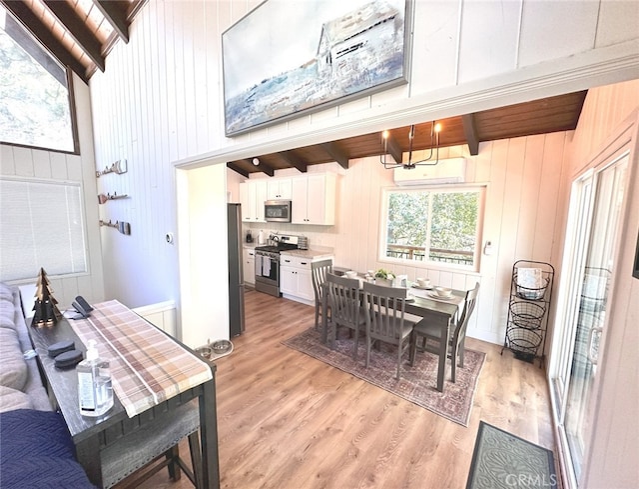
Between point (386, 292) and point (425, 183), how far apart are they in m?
2.00

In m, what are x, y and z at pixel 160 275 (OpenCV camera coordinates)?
(-1.82, 0.35, 2.99)

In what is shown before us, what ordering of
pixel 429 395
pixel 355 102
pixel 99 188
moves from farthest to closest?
pixel 99 188
pixel 429 395
pixel 355 102

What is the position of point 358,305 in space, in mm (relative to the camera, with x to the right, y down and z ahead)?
(415, 641, 2758)

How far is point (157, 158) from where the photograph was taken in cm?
282

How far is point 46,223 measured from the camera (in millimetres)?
3881

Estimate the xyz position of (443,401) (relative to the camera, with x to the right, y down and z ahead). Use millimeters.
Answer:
(1088, 1372, 2295)

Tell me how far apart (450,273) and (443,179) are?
1.29 m

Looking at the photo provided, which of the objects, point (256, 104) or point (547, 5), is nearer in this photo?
point (547, 5)

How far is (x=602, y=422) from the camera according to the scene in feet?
3.30

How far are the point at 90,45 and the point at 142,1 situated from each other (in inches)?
57.9

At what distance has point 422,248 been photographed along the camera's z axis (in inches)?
157

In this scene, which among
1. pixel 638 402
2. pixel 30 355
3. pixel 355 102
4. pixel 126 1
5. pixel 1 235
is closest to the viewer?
pixel 638 402

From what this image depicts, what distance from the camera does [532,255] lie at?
10.2 feet

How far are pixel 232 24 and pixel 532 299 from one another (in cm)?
384

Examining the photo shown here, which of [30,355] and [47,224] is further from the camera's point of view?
[47,224]

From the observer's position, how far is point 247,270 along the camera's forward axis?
582 centimetres

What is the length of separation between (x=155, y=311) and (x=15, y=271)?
9.11 feet

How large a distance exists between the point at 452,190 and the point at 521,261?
1.21 metres

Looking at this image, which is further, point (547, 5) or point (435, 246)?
point (435, 246)

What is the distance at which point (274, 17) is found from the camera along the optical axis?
5.14 feet

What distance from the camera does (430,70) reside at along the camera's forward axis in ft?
3.41

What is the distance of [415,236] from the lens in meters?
4.04
